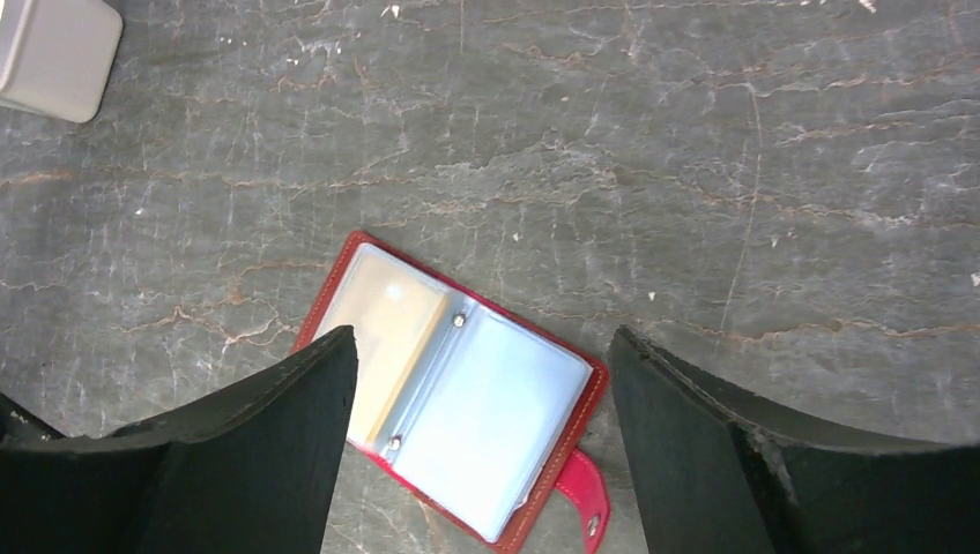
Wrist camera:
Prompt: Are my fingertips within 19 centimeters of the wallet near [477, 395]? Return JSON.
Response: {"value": true}

